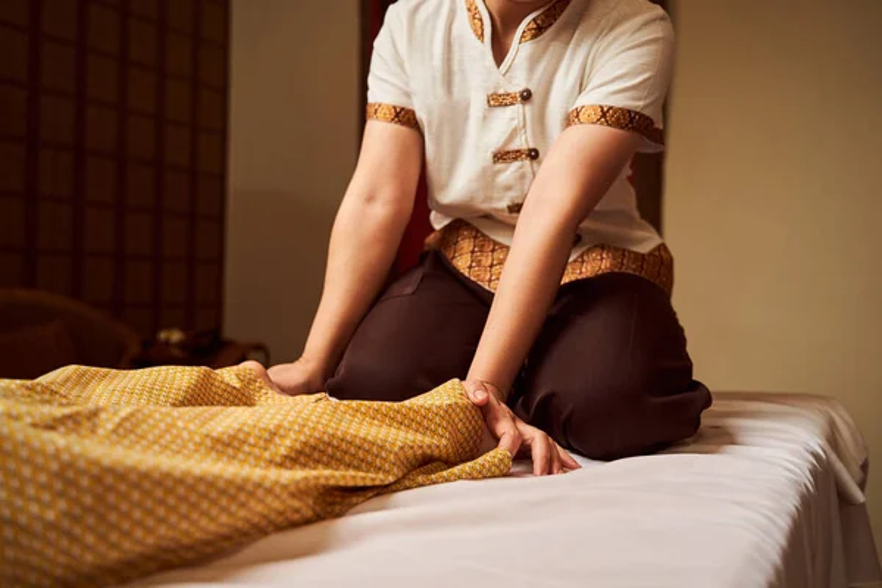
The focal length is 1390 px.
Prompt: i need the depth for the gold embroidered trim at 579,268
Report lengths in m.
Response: 2.00 metres

